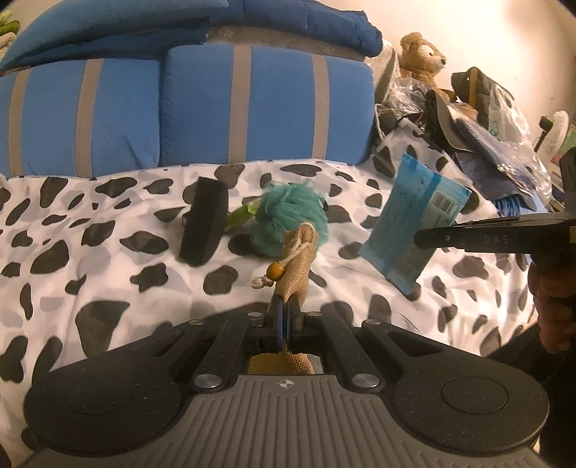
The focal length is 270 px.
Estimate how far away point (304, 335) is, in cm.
10.1
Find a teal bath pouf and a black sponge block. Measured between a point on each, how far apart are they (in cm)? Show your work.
Teal bath pouf: pixel (291, 212), depth ≈ 37.4 cm
Black sponge block: pixel (203, 226), depth ≈ 37.8 cm
Difference in the image plane ≈ 13.0 cm
Depth difference = 37.8 - 37.4 = 0.4 cm
Total distance = sqrt(difference in the image plane^2 + depth difference^2) = sqrt(13.0^2 + 0.4^2) = 13.0 cm
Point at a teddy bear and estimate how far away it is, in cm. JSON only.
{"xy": [423, 54], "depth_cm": 76.7}
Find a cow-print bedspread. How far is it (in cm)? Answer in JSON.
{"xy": [107, 273], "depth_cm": 32.5}
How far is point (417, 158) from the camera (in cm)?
65.7
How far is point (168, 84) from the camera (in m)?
0.513
